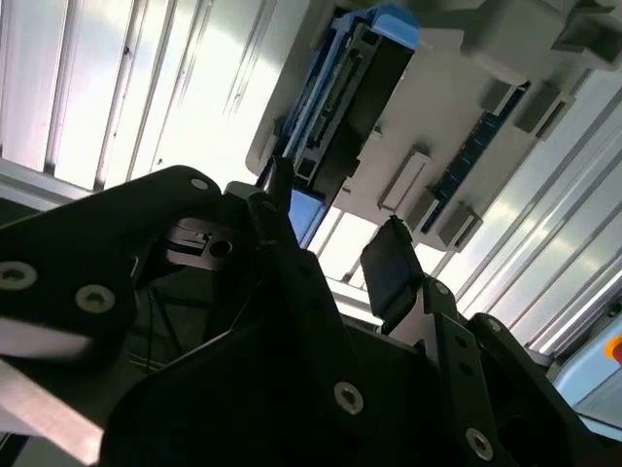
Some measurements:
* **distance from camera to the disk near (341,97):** 0.149 metres
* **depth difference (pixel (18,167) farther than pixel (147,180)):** 0.215 metres
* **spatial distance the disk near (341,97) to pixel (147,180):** 0.085 metres
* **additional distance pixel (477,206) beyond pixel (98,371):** 0.279 metres
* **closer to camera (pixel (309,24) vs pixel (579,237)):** pixel (309,24)
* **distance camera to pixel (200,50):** 0.276 metres
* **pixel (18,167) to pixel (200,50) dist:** 0.179 metres
